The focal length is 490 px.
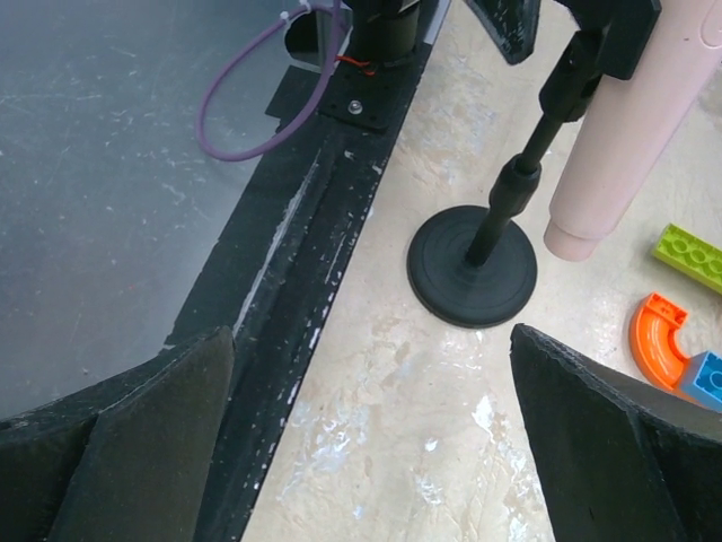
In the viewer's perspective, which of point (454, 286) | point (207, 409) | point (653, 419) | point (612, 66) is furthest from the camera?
point (454, 286)

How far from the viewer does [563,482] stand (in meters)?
0.11

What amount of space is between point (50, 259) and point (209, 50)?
0.846 feet

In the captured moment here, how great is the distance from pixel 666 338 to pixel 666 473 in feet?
1.23

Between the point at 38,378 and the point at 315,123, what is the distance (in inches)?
12.43

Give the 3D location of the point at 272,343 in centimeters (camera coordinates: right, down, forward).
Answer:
(-7.0, 5.8, 39.1)

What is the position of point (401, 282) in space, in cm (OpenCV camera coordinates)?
(3.4, 1.0, 41.6)

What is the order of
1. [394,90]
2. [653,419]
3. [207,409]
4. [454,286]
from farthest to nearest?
1. [394,90]
2. [454,286]
3. [207,409]
4. [653,419]

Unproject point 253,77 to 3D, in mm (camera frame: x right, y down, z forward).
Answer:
(-108, -193, 493)

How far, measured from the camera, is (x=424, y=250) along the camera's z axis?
0.42 m

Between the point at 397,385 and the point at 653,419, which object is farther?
the point at 397,385

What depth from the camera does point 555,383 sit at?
0.361ft

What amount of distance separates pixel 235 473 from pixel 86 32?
46.9 cm

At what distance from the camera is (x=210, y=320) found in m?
0.39

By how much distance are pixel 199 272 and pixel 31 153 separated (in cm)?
20.6

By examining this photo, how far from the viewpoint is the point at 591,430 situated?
92 mm

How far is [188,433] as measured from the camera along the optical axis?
117 mm

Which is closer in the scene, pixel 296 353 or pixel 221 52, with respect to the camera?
pixel 296 353

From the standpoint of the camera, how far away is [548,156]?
0.47 meters

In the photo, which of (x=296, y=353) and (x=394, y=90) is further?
(x=394, y=90)

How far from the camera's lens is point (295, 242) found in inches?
16.71

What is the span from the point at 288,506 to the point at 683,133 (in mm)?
502

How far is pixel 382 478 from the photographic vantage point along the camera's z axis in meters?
0.35
